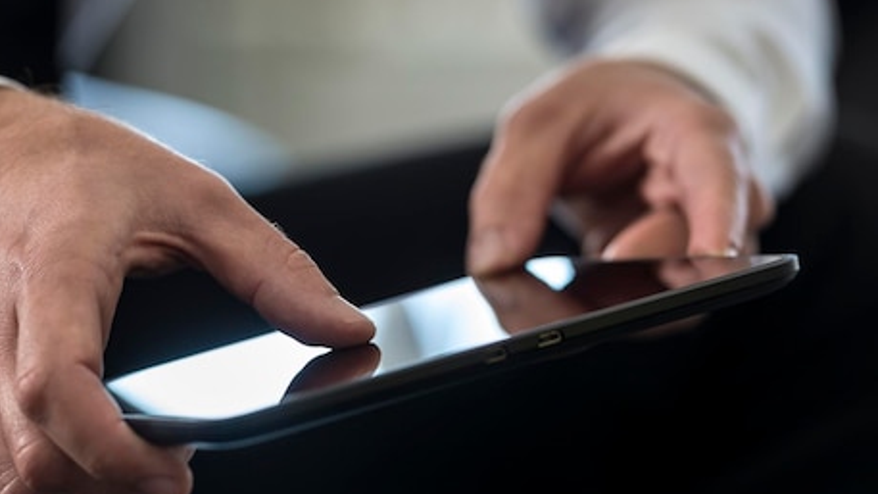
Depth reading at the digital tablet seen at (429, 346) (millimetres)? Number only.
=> 745
